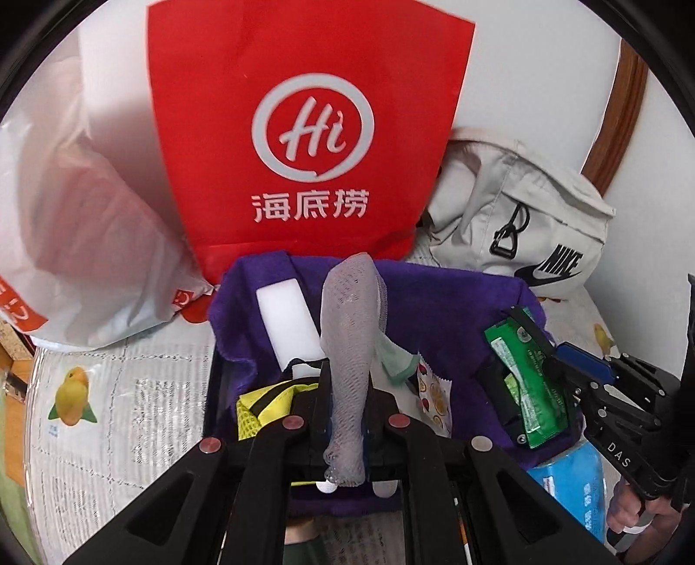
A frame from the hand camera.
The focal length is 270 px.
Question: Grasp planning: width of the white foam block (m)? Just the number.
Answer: 0.030

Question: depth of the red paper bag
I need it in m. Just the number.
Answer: 0.155

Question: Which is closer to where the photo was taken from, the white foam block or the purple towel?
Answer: white foam block

